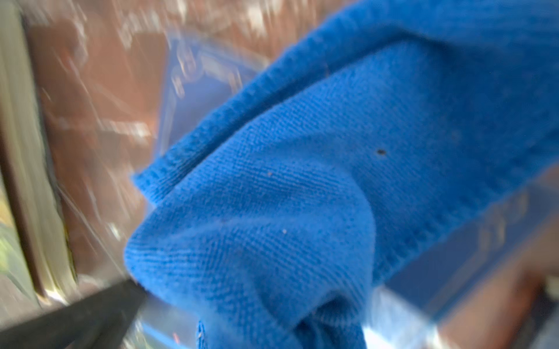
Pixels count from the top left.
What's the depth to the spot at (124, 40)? Approx. 10 cm
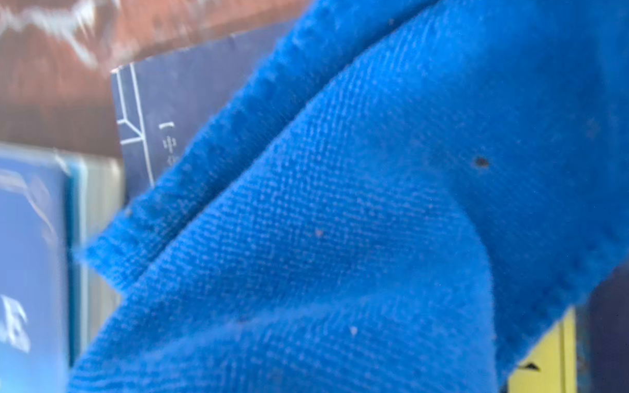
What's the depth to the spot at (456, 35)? Approx. 7 cm
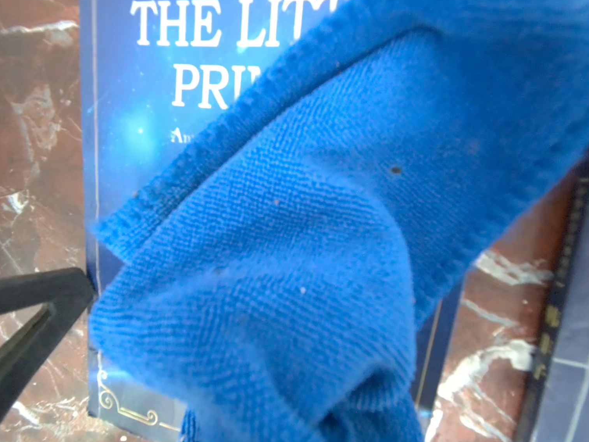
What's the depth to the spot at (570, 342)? Approx. 8 cm
